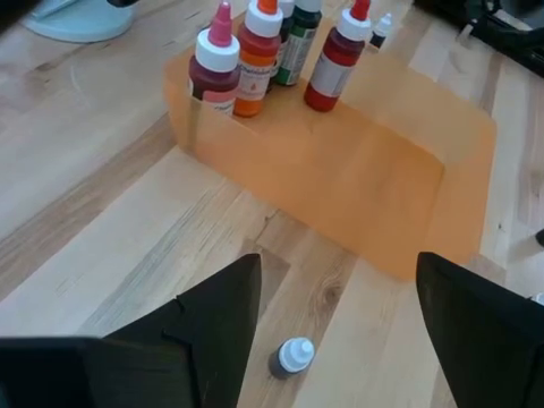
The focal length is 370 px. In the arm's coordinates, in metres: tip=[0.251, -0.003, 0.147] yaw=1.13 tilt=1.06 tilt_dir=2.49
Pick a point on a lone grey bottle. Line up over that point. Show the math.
Lone grey bottle: pixel (292, 357)
Going straight down, the gripper lands at: (236, 385)
Error right in the picture ~ 0.023 m
Error up in the picture ~ 0.008 m
Picture right, in the arm's axes = (cos(yaw), sin(yaw)) = (cos(1.13), sin(1.13)) = (0.427, 0.904)
Picture up, in the arm's axes = (-sin(yaw), cos(yaw)) = (-0.904, 0.427)
Move = error right * picture right + error up * picture up = 0.023 * (0.427, 0.904) + 0.008 * (-0.904, 0.427) = (0.003, 0.024) m
Target = tip + move = (0.251, -0.003) + (0.003, 0.024) = (0.254, 0.021) m
Distance to move = sqrt(0.003**2 + 0.024**2) = 0.024 m
Lined up before moving (within 0.02 m)? 0.024 >= 0.02, so no
